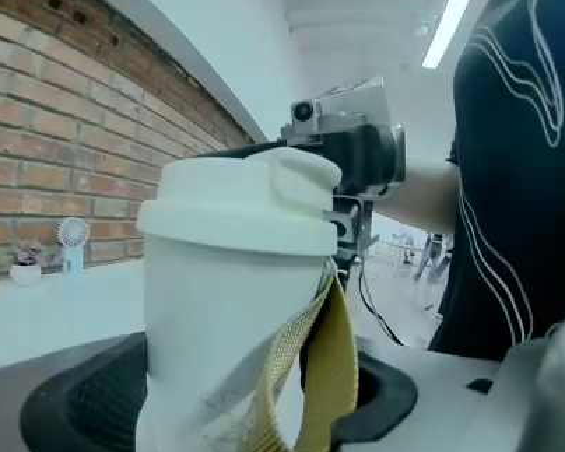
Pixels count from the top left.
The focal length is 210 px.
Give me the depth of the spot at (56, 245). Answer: around 283 mm
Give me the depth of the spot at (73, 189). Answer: around 315 mm
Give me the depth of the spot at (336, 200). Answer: around 182 mm
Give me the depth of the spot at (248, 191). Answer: around 57 mm
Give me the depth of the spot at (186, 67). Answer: around 571 mm
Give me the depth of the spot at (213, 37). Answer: around 555 mm
